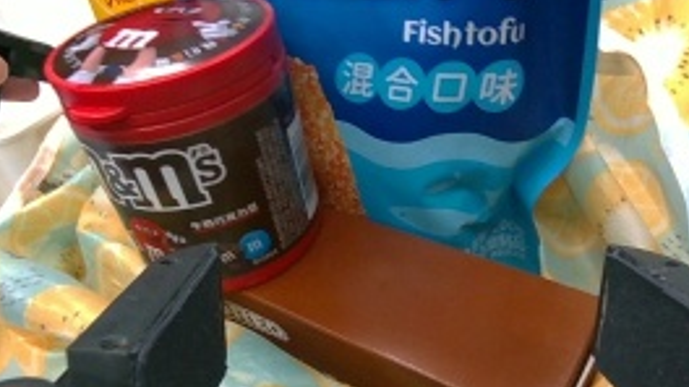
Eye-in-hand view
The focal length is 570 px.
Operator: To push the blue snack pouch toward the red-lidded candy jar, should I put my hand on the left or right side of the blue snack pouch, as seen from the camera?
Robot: Right
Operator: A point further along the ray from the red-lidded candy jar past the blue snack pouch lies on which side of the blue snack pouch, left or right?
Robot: Right
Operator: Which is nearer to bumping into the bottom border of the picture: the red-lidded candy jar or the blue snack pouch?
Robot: The red-lidded candy jar
